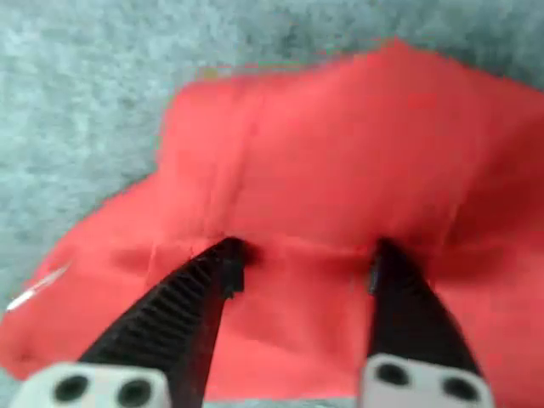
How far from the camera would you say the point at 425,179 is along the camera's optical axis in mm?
125

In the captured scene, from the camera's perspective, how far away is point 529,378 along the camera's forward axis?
13.7cm

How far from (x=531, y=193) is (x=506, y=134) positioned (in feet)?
0.069

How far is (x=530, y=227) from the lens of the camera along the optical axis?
0.123m

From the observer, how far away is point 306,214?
0.134 metres

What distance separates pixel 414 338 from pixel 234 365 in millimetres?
109

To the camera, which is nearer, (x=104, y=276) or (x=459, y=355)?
(x=459, y=355)

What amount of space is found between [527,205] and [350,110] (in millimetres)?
63

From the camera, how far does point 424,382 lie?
0.073 m

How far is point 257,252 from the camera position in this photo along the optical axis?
0.475ft

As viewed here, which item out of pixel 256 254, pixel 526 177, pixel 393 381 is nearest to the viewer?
pixel 393 381

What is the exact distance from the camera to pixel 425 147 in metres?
0.120

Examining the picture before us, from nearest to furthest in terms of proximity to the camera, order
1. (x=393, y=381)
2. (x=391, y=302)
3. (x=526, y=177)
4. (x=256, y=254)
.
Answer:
(x=393, y=381) → (x=391, y=302) → (x=526, y=177) → (x=256, y=254)

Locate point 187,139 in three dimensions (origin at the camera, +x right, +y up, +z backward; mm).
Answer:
(-27, 20, -130)

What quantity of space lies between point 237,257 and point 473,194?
7.9 cm

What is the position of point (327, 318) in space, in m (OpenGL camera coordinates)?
(0.024, -0.048, -0.155)

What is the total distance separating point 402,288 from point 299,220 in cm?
4.4

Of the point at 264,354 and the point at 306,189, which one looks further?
the point at 264,354

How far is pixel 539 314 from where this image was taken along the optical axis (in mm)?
126

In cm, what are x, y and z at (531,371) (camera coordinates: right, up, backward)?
(9.4, -6.1, -13.6)

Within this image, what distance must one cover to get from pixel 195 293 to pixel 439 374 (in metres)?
0.062

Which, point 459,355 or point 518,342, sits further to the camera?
point 518,342

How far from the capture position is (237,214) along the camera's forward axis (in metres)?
0.137
